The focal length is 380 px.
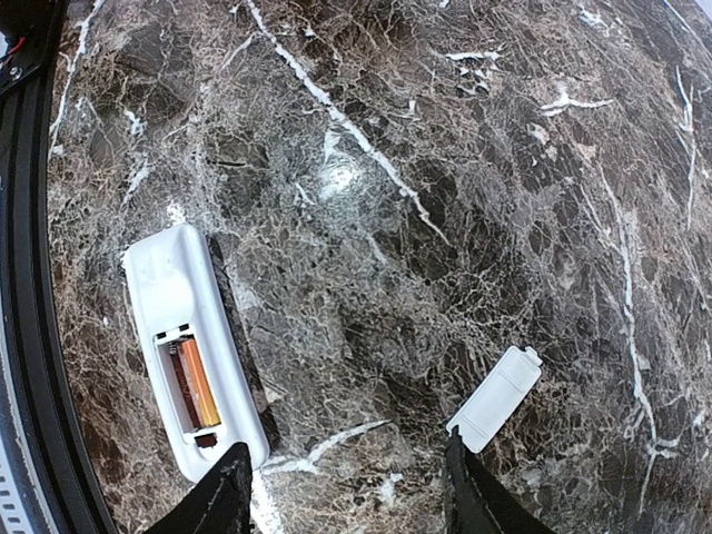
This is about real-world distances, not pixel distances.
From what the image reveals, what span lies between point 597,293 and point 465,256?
0.279 feet

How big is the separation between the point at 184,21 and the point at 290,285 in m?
0.233

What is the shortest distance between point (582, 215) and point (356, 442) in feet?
0.594

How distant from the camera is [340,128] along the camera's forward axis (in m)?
0.212

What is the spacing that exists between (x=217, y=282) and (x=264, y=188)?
5.8 centimetres

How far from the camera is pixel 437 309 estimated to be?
0.189m

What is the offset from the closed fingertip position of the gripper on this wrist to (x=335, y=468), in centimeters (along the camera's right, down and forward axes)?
(-0.6, 5.0, 8.1)

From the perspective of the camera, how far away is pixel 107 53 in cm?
24.0

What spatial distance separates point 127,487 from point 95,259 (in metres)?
0.140

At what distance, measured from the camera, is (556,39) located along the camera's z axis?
22.4cm

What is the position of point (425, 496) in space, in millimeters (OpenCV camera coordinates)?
(41, 118, 169)

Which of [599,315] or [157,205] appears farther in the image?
[157,205]

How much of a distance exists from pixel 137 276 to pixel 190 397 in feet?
0.224

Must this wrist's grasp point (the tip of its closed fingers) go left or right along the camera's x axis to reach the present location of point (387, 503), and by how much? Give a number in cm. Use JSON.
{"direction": "right", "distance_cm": 2.1}

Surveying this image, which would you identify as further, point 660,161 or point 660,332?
point 660,161

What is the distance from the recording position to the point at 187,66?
0.229 metres

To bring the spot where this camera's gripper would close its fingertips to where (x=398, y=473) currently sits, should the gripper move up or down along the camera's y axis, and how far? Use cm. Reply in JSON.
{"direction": "down", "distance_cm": 5.2}

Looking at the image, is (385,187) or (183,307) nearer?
(183,307)

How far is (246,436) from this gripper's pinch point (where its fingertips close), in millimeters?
89

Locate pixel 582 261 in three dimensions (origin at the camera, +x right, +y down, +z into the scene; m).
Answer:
(0.136, -0.003, 0.191)

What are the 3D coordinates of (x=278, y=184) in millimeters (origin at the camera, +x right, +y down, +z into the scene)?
(-37, -47, 207)

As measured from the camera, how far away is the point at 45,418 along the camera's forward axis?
182mm

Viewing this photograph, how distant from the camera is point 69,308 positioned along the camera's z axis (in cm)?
19.7

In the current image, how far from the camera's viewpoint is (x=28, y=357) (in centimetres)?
19.1

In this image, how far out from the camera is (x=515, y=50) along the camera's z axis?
222 millimetres
